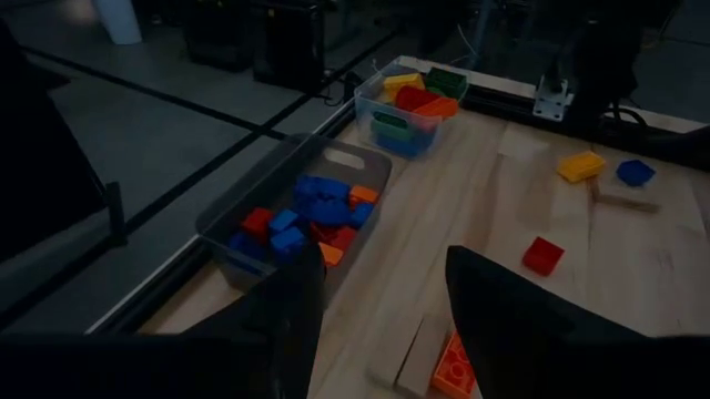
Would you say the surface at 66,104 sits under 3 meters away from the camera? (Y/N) Y
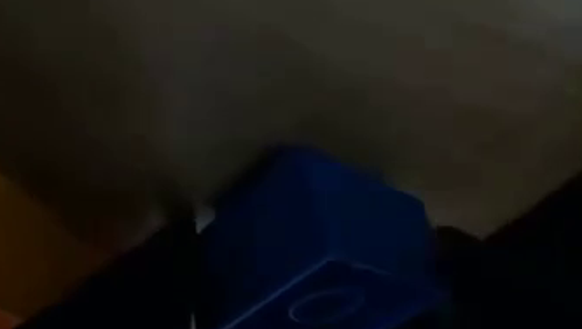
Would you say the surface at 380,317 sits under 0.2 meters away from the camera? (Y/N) Y
